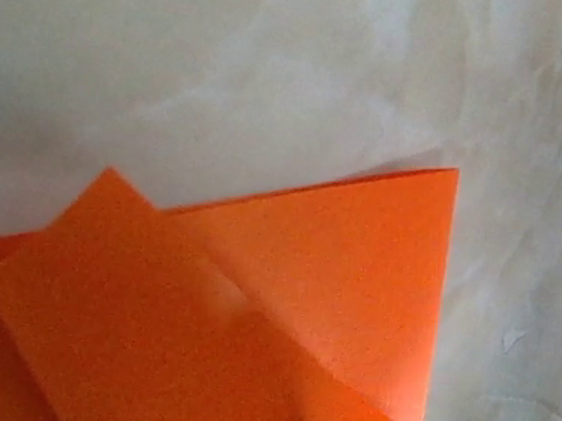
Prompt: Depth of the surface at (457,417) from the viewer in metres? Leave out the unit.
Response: 0.140

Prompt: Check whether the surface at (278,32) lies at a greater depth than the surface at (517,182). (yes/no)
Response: No

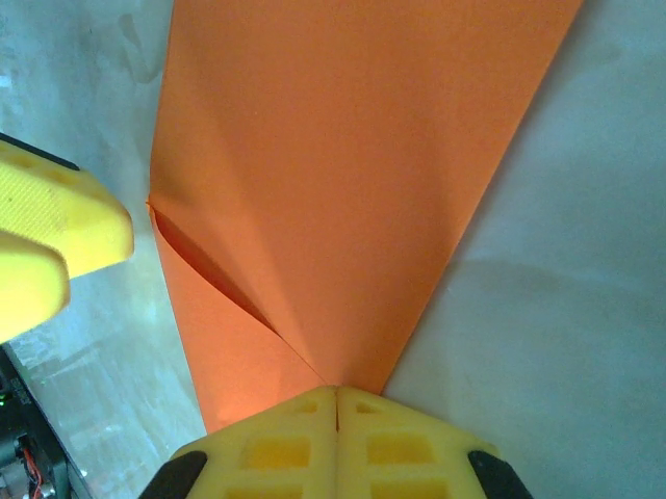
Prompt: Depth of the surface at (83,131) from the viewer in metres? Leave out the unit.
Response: 0.165

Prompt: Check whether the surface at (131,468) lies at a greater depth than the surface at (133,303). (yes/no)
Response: Yes

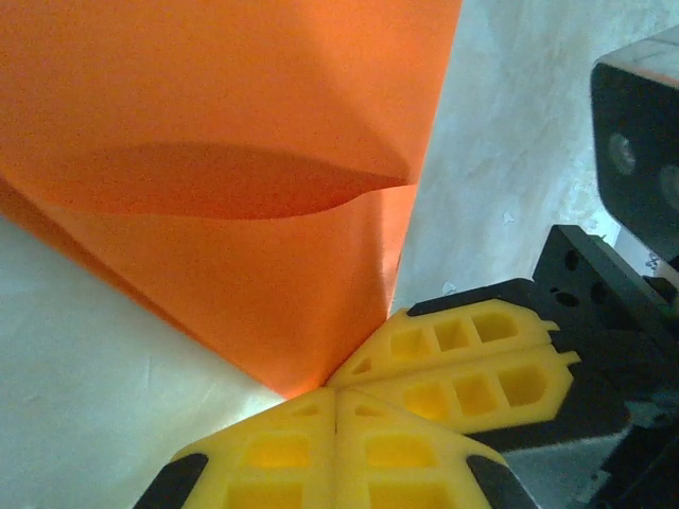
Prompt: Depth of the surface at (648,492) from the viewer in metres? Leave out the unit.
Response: 0.100

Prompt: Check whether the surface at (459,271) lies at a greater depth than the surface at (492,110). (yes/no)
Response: Yes

